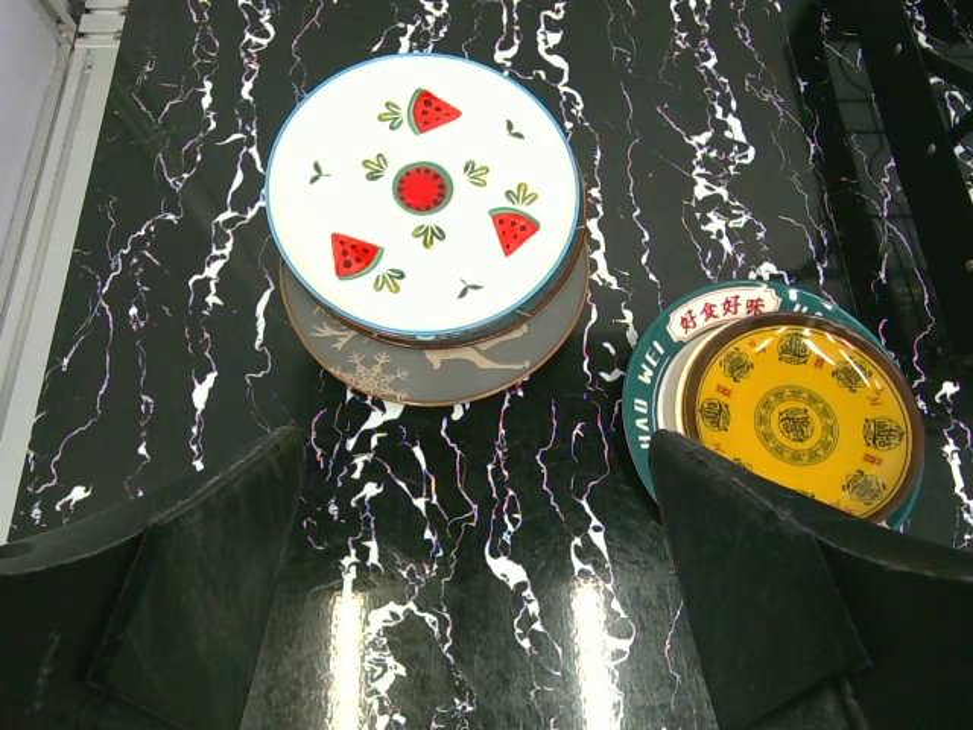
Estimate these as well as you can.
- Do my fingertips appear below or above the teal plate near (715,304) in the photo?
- Below
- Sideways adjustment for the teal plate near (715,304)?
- Right by 0.162 m
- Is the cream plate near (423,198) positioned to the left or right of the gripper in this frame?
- Left
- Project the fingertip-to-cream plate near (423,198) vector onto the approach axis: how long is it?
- 0.266 m
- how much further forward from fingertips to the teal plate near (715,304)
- 0.227 m
